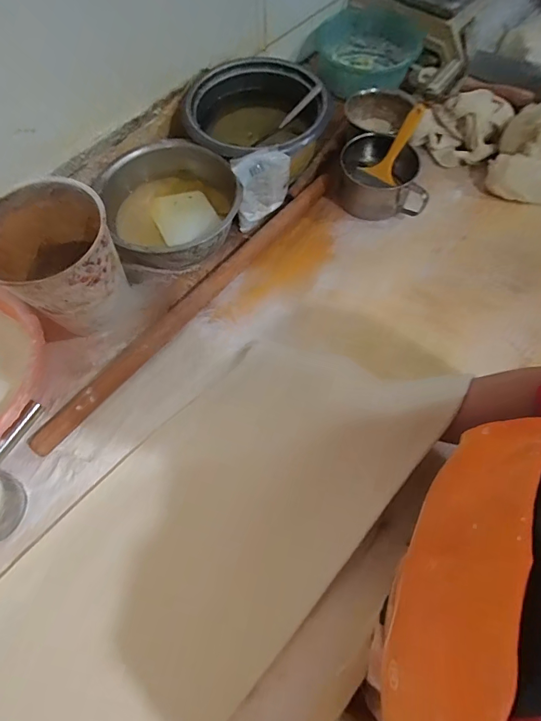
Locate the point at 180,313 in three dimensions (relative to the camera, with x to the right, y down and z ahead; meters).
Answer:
(-0.143, -0.075, 0.647)

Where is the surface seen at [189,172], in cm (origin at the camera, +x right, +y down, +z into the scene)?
(-13.8, -31.9, 69.5)

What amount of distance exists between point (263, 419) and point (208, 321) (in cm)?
21.3

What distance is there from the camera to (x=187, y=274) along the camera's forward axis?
70.3 cm

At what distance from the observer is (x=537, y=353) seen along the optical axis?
0.61 m

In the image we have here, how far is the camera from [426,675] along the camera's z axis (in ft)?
0.82

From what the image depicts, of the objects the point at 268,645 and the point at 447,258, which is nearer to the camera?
the point at 268,645

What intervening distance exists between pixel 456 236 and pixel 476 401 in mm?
393

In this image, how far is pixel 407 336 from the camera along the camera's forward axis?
641mm

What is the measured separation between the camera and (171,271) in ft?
2.30

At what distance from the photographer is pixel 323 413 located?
0.50m

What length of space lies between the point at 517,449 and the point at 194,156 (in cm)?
62.9

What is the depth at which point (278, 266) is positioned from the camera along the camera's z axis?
0.70 meters

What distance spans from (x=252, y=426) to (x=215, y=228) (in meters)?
0.32

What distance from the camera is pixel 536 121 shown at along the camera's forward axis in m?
0.65

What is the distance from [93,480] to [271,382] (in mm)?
291

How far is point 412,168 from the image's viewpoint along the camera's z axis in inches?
27.67

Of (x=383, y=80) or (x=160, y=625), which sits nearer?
(x=160, y=625)

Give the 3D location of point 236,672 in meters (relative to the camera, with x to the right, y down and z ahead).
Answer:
(-0.039, 0.365, 0.477)

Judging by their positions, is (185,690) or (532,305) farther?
(532,305)

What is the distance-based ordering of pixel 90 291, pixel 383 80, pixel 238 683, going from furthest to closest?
pixel 383 80
pixel 90 291
pixel 238 683

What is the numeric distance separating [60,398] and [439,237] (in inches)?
26.44

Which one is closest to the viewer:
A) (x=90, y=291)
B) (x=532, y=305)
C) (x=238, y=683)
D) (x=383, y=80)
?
(x=238, y=683)
